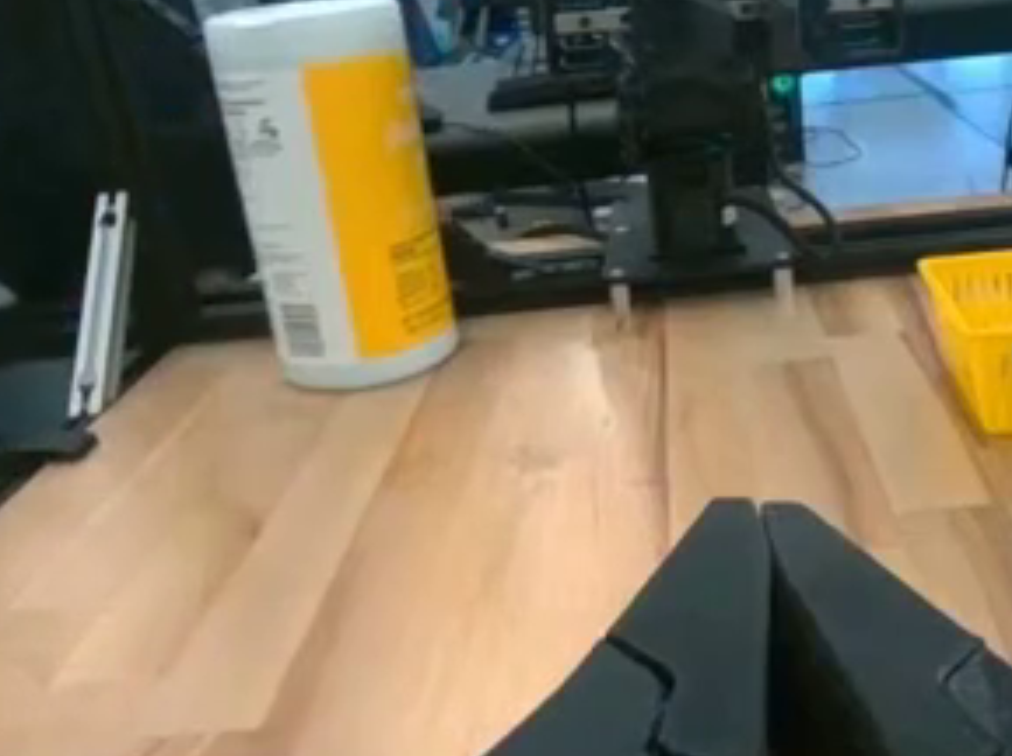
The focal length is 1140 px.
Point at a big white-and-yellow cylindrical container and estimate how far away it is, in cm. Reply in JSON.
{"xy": [306, 57], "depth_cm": 59.2}
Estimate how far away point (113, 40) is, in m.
0.692
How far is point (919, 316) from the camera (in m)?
0.675
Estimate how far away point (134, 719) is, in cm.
39.0
